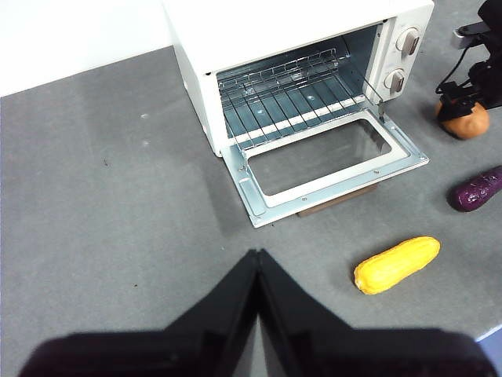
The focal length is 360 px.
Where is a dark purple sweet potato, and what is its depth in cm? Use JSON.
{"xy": [469, 195], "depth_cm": 52.3}
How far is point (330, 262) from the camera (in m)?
0.515
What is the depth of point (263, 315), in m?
0.106
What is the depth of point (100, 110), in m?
0.714
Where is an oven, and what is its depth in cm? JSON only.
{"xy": [290, 82], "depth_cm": 67.5}
